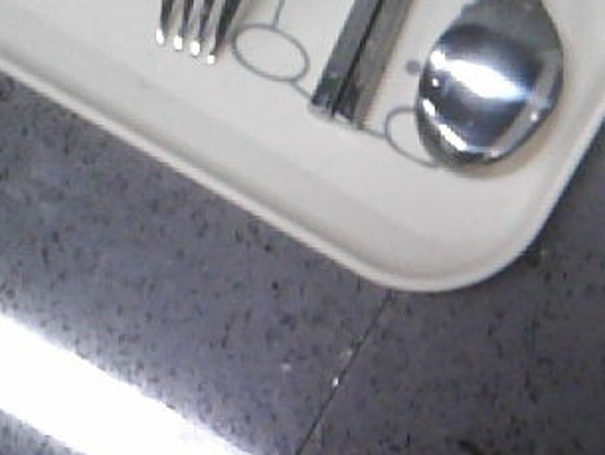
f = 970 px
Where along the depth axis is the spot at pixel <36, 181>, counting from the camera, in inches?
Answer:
10.5 in
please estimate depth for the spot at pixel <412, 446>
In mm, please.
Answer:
250 mm
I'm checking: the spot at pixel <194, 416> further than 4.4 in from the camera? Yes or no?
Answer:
yes
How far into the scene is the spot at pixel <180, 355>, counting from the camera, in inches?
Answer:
10.1 in
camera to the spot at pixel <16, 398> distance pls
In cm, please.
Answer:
25.7 cm
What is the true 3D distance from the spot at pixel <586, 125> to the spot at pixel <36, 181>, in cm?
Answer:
14.5 cm
